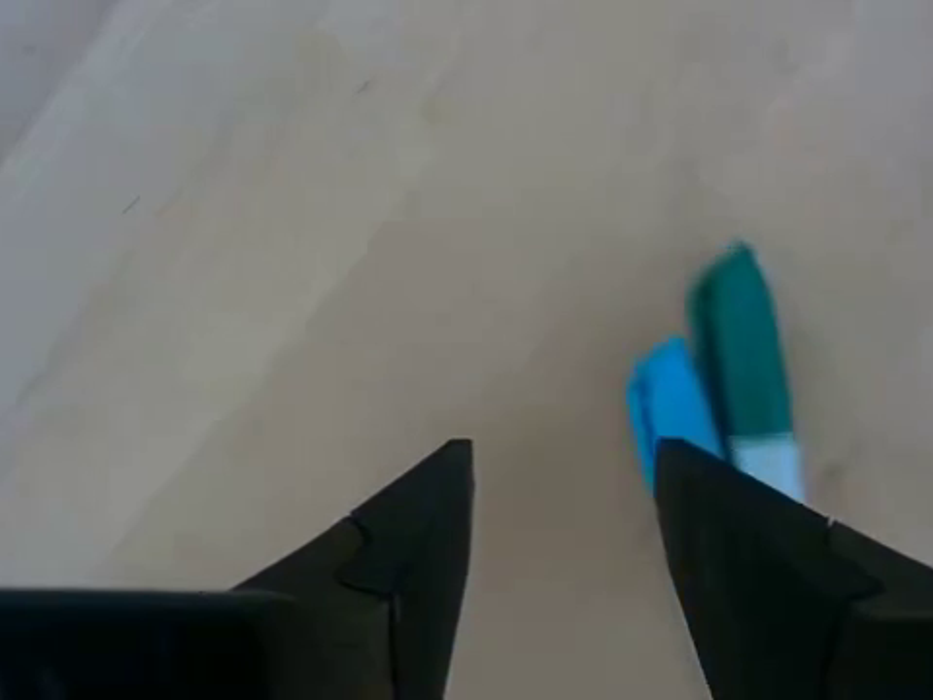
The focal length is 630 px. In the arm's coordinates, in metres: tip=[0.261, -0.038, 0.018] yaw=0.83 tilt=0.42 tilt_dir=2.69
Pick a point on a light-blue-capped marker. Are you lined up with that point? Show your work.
Light-blue-capped marker: pixel (667, 397)
Where the gripper would land: (551, 451)
Gap right in the picture: about 0.023 m
Gap up in the picture: about 0.012 m
Picture right, in the arm's axes = (cos(yaw), sin(yaw)) = (cos(0.83), sin(0.83)) = (0.675, 0.738)
Picture up, in the arm's axes = (-sin(yaw), cos(yaw)) = (-0.738, 0.675)
Move = gap right * picture right + gap up * picture up = 0.023 * (0.675, 0.738) + 0.012 * (-0.738, 0.675) = (0.007, 0.025) m
New position = tip + move = (0.261, -0.038) + (0.007, 0.025) = (0.268, -0.013) m
Length of the move = sqrt(0.007^2 + 0.025^2) = 0.026 m
Lined up (within 0.02 m)? 0.026 >= 0.02, so no
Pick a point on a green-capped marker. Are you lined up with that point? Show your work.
Green-capped marker: pixel (739, 360)
Where the gripper would land: (551, 451)
Gap right in the picture: about 0.037 m
Gap up in the picture: about 0.019 m
Picture right, in the arm's axes = (cos(yaw), sin(yaw)) = (cos(0.83), sin(0.83)) = (0.675, 0.738)
Picture up, in the arm's axes = (-sin(yaw), cos(yaw)) = (-0.738, 0.675)
Move = gap right * picture right + gap up * picture up = 0.037 * (0.675, 0.738) + 0.019 * (-0.738, 0.675) = (0.011, 0.040) m
New position = tip + move = (0.261, -0.038) + (0.011, 0.040) = (0.272, 0.002) m
Length of the move = sqrt(0.011^2 + 0.040^2) = 0.041 m
Lined up (within 0.02 m)? 0.041 >= 0.02, so no
